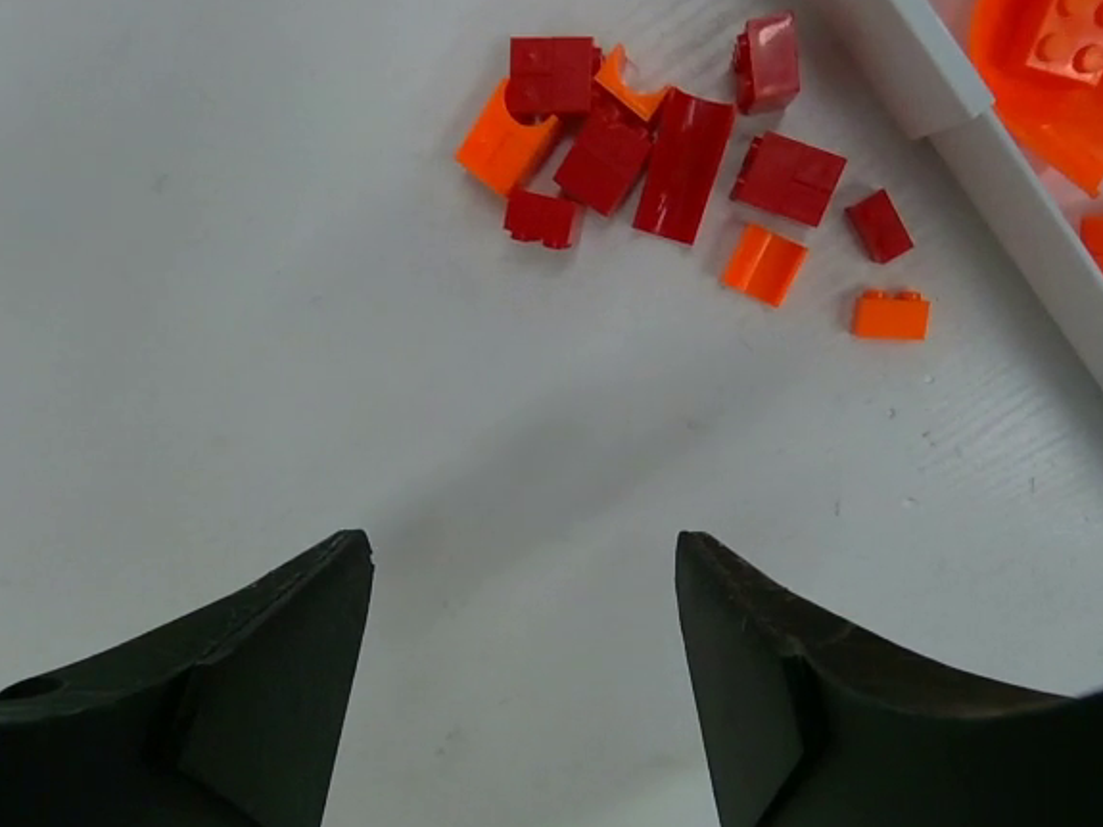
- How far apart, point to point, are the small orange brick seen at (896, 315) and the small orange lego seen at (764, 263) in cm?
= 3.4
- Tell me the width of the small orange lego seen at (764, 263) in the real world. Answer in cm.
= 1.6
